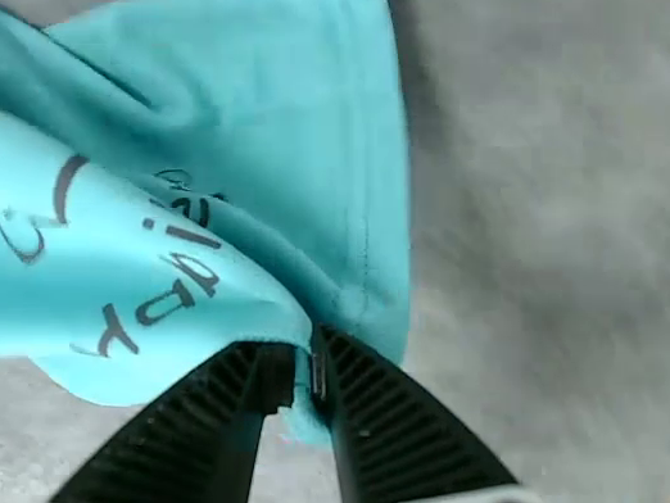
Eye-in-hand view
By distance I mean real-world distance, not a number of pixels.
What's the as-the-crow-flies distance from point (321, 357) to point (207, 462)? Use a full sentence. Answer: In the real scene, point (321, 357) and point (207, 462) are separated by 1.5 inches, point to point.
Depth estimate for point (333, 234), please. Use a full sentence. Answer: Point (333, 234) is at a depth of 7.2 inches.
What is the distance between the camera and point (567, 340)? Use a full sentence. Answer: Point (567, 340) has a depth from the camera of 9.0 inches.
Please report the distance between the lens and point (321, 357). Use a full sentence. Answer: Along the camera's viewing axis, point (321, 357) is 4.8 inches out.
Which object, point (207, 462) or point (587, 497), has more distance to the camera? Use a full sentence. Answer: As for point (207, 462) and point (587, 497), the farther away is point (587, 497).
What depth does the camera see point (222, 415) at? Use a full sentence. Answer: In this image, the depth of point (222, 415) is roughly 3.9 inches.
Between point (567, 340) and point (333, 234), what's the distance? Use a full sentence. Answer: The segment joining point (567, 340) and point (333, 234) has a length of 4.3 inches.
